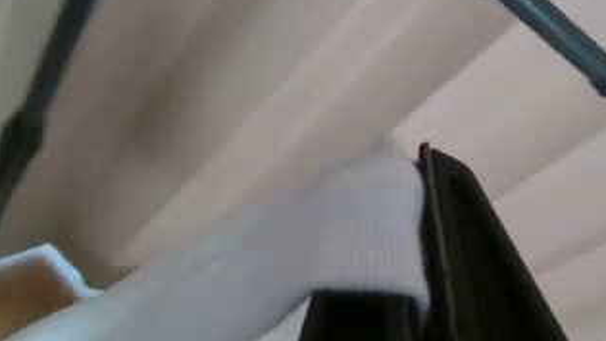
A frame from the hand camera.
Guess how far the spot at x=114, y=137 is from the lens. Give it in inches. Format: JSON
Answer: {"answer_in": 39.7}
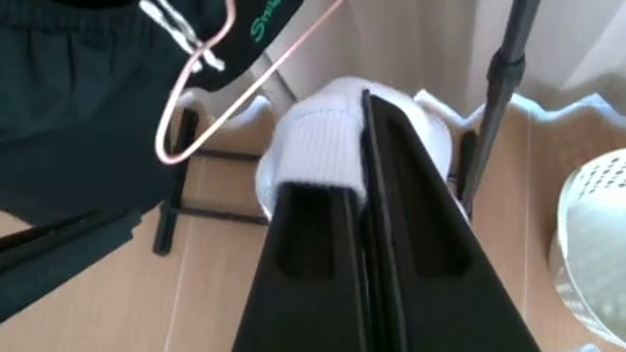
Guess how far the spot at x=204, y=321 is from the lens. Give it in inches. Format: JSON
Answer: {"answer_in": 52.7}
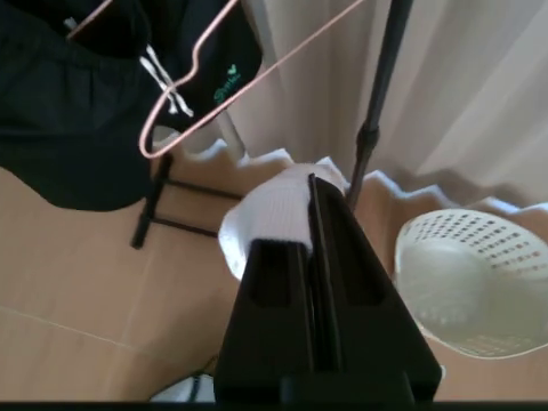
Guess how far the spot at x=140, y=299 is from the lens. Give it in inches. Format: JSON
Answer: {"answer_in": 53.3}
